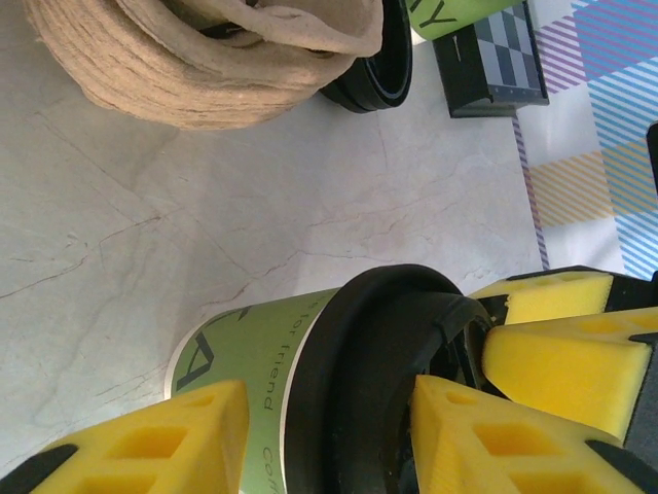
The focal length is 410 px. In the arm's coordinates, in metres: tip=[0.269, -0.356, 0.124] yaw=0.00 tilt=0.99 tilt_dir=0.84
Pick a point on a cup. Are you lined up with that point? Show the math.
Cup: at (257, 349)
Spot straight below the gripper: (307, 398)
Error right in the image ≈ 0.007 m, after correcting for the viewing angle (in raw pixels, the point is left of the landing spot)
Error up in the image ≈ 0.011 m
Image right, in the arm's axes = (cos(yaw), sin(yaw)) = (cos(0.00), sin(0.00)) = (1.000, 0.000)
Image up, in the arm's axes = (-sin(yaw), cos(yaw)) = (0.000, 1.000)
Move = error right · image right + error up · image up = 0.007 · (1.000, 0.000) + 0.011 · (0.000, 1.000) = (0.007, 0.011) m
Target = tip + move = (0.269, -0.356) + (0.007, 0.011) = (0.276, -0.345) m
Distance to move = √(0.007² + 0.011²) = 0.013 m
Lined up (within 0.02 m)? 0.013 < 0.02, so yes
